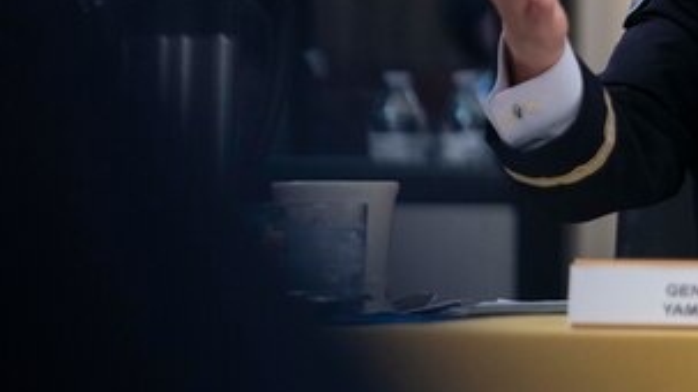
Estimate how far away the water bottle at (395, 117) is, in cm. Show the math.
Edge pixels: (400, 70), (400, 164)
Physical size ≈ 11.1 cm
Apparent size = 164 − 70 = 94 px
Focal length ≈ 7590 px
Depth = focal length × physical size ÷ apparent size = 7590 × 11.1 ÷ 94 = 896.3 cm
